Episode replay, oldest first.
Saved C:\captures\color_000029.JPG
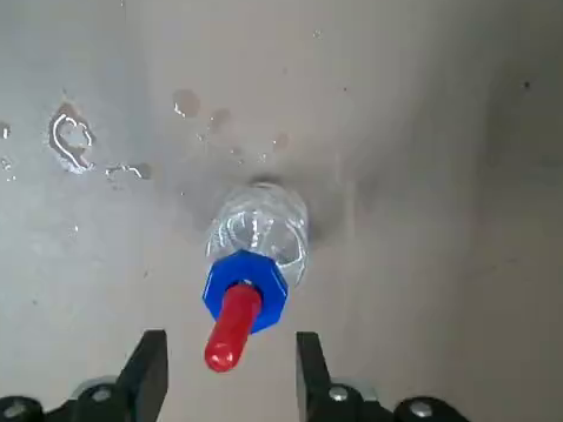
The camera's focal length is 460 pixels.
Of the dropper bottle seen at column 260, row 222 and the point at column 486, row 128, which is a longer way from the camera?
the point at column 486, row 128
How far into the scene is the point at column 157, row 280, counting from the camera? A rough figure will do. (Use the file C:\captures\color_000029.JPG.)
Its depth is about 31cm.
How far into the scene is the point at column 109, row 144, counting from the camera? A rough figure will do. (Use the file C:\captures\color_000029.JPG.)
29cm.
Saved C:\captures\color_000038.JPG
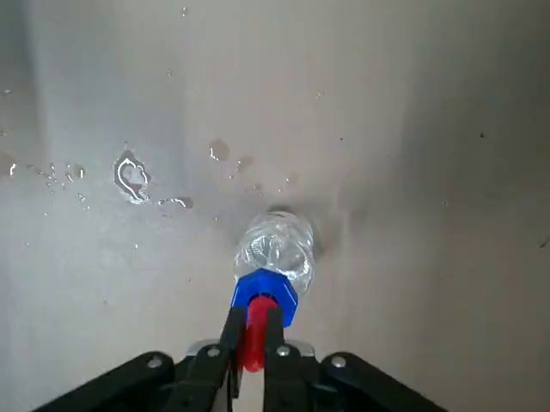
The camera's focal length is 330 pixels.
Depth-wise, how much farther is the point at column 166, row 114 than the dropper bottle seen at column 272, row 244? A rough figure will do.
Approximately 5cm.
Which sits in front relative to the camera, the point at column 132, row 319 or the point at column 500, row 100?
The closer one is the point at column 500, row 100.
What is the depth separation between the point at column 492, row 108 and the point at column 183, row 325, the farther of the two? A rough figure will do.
Roughly 7cm.
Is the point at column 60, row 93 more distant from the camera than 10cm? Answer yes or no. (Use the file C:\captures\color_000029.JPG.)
yes
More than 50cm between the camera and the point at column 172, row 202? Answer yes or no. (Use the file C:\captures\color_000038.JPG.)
no
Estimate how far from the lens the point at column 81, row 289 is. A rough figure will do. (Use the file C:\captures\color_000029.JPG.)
It's about 32cm away.
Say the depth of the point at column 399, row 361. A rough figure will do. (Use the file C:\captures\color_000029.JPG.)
Roughly 32cm from the viewpoint.
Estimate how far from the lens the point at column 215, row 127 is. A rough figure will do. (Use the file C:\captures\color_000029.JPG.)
About 28cm.
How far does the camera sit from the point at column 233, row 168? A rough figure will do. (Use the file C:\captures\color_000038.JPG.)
27cm from the camera.
